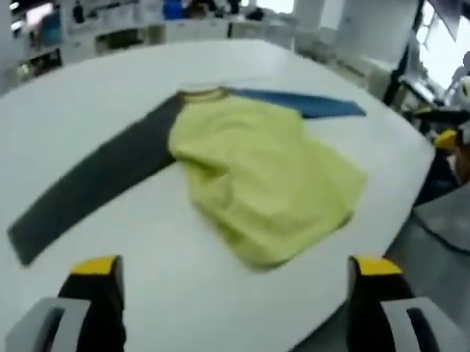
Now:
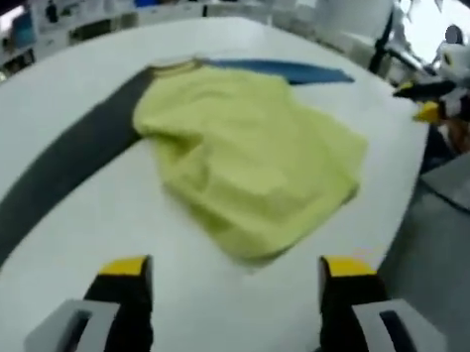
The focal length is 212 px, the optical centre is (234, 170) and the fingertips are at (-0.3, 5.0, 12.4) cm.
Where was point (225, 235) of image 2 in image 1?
[240, 246]
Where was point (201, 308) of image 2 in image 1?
[217, 302]
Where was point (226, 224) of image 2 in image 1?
[242, 238]
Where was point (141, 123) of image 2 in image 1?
[175, 148]
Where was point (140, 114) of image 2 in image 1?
[174, 139]
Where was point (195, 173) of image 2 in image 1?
[222, 196]
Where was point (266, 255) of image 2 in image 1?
[269, 264]
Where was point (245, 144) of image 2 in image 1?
[261, 173]
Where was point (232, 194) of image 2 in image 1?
[248, 214]
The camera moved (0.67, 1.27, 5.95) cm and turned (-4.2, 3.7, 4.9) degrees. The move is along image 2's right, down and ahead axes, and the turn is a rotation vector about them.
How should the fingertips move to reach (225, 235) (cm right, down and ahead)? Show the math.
Same point in image 1: (240, 246)
Lens distortion: small
Corrected for the turn = (240, 246) rotated by (4.2, -3.7, -4.9) degrees = (232, 229)
Disparity in x = 232 - 225 = 7 px, too small to triangulate
Depth by eye: about 18.5 cm
Right of the camera: about -0.8 cm
Down from the camera: about 5.9 cm
From the fingertips = (right, down, depth) - fingertips = (-0.8, 5.9, 18.5) - (-0.3, 5.0, 12.4) = (-0.5, 0.9, 6.1) cm
Between the fingers? no
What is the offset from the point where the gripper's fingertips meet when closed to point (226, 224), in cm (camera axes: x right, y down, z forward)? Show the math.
Same point in image 1: (242, 238)
Lens distortion: small
Corrected for the turn = (242, 238) rotated by (4.2, -3.7, -4.9) degrees = (233, 221)
Disparity in x = 233 - 226 = 7 px, too small to triangulate
Depth by eye: about 18.6 cm
Right of the camera: about -0.7 cm
Down from the camera: about 4.9 cm
From the fingertips = (right, down, depth) - fingertips = (-0.7, 4.9, 18.6) - (-0.3, 5.0, 12.4) = (-0.4, -0.1, 6.2) cm
Between the fingers? no
